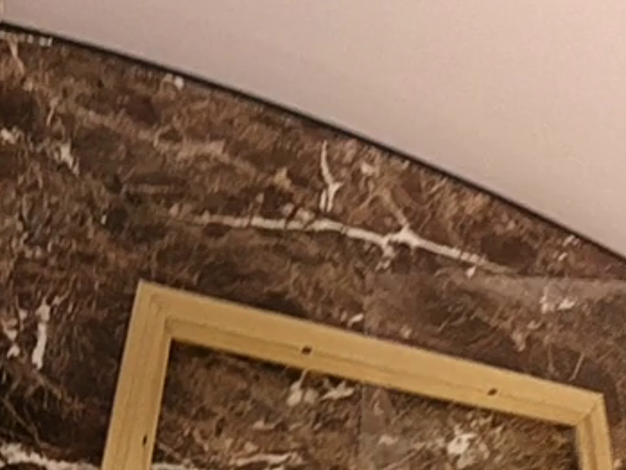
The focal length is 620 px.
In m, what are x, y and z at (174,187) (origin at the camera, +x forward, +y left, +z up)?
(0.406, 0.092, 0.033)

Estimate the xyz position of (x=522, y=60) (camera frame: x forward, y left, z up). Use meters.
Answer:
(0.468, -0.171, 0.142)

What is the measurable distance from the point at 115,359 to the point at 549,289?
1.192 ft

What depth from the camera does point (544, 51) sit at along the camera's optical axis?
46.0 centimetres

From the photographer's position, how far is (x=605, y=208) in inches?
22.40

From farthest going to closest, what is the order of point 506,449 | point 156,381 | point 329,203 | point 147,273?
point 329,203 > point 506,449 > point 147,273 > point 156,381

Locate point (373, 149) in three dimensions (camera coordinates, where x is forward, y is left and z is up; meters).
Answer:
(0.515, -0.052, 0.071)

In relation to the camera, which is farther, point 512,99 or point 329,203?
point 512,99

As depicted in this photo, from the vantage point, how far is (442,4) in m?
0.44

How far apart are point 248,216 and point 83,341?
0.15m

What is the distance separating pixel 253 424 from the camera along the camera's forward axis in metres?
0.33

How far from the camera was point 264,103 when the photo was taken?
0.52 m

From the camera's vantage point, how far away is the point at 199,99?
0.47m

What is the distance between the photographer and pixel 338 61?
0.49 m

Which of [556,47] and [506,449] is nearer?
[506,449]

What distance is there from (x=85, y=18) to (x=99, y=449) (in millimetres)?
353

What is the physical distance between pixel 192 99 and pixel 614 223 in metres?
0.43

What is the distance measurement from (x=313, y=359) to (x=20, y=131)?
248mm

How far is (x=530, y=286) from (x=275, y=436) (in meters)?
0.27

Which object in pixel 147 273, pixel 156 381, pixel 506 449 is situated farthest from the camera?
pixel 506 449

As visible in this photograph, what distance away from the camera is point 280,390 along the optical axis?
1.138ft

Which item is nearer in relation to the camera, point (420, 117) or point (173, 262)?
point (173, 262)

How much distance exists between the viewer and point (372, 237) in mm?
450
